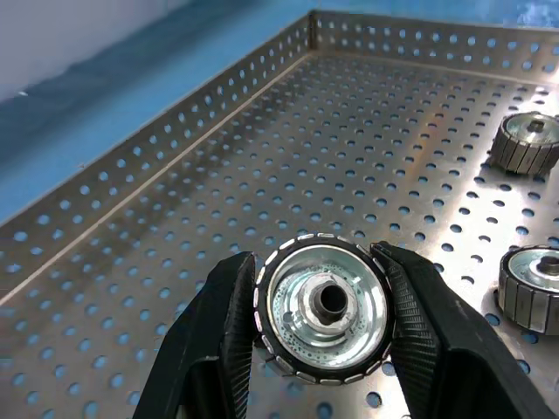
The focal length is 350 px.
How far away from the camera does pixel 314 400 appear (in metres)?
0.173

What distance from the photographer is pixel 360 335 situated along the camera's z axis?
83mm

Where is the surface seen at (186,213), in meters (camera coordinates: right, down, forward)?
(-0.074, 0.001, 0.275)

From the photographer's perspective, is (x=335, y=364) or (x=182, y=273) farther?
(x=182, y=273)

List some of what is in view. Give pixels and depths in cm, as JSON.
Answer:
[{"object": "metal roller", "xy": [322, 307], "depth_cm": 8.3}]

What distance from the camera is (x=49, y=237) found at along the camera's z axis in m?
0.246

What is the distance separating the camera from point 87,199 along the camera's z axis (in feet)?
0.857

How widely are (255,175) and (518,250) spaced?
0.641 ft

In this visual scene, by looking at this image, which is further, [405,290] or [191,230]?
[191,230]

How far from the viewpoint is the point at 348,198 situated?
0.270m

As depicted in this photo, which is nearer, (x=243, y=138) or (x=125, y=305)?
(x=125, y=305)

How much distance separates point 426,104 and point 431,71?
6.2cm

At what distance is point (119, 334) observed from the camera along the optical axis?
0.216 metres

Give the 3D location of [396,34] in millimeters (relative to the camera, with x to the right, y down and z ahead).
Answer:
(133, -202, 388)

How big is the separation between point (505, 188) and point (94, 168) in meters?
0.311

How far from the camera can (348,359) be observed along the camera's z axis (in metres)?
0.080

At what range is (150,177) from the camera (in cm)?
30.1

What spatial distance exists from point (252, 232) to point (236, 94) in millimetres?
176
